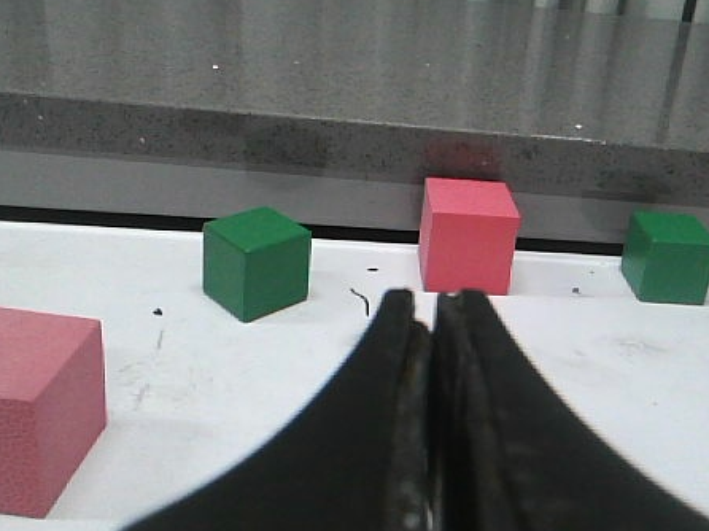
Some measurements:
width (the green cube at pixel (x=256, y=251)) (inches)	2.5
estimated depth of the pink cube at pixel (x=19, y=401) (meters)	0.302
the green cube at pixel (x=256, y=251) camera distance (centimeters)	45.7
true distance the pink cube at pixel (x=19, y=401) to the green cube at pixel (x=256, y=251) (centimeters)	16.9
